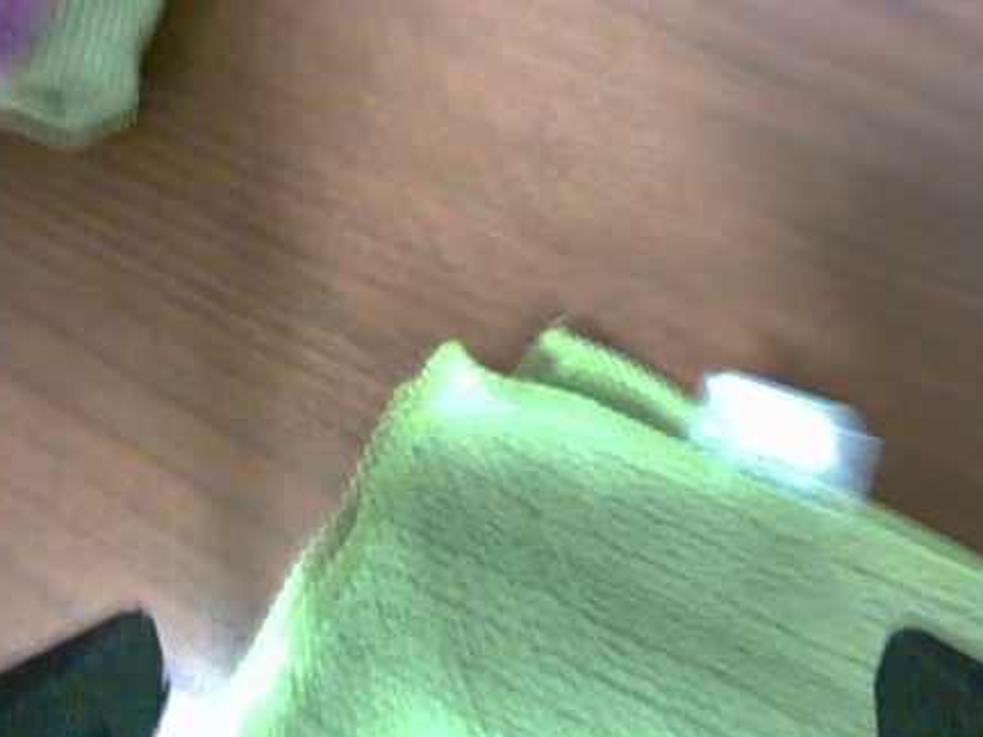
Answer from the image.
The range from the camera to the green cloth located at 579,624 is 140 millimeters.
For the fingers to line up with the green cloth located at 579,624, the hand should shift 12 millimeters right.
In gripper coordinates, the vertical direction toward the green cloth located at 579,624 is down.
